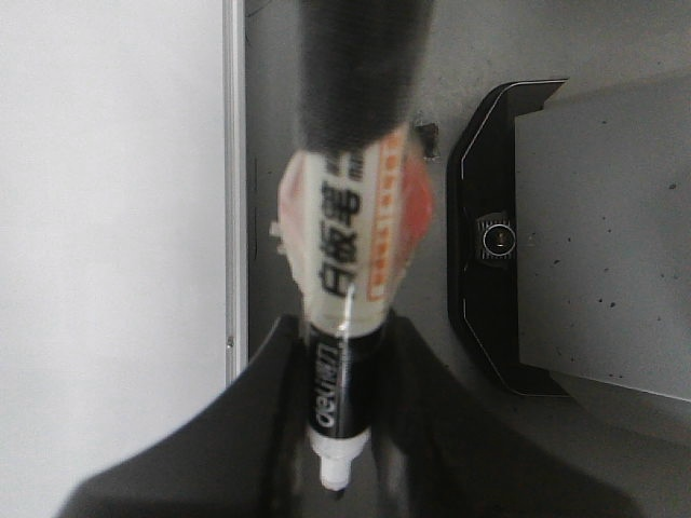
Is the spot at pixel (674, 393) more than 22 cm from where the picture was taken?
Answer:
Yes.
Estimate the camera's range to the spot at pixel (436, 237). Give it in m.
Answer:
Around 1.037 m.
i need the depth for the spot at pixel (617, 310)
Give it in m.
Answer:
Around 0.577 m.
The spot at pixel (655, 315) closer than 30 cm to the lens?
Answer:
No.
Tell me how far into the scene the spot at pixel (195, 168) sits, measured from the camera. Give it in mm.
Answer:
Around 340 mm.
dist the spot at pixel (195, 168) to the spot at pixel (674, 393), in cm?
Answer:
Around 47.3 cm.
